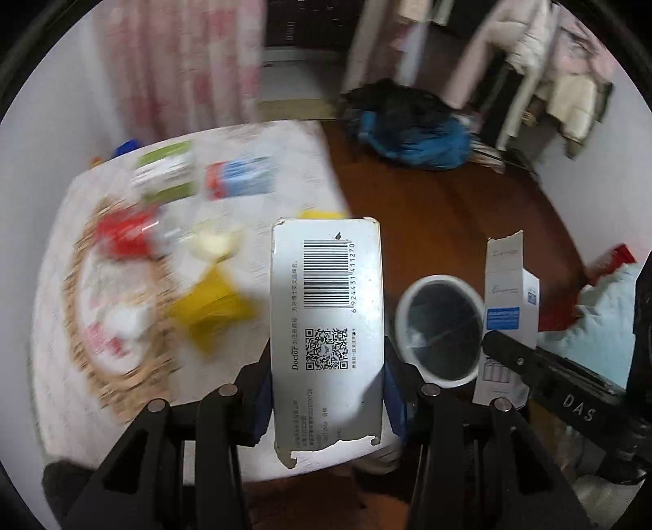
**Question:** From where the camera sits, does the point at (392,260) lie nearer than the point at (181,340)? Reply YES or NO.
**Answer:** NO

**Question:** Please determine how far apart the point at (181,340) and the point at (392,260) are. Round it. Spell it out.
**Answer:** Seventy-four centimetres

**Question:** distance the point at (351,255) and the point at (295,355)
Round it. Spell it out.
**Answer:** Five centimetres

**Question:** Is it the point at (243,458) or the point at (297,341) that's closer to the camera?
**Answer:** The point at (297,341)

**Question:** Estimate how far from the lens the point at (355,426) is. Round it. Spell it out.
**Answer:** Nine centimetres

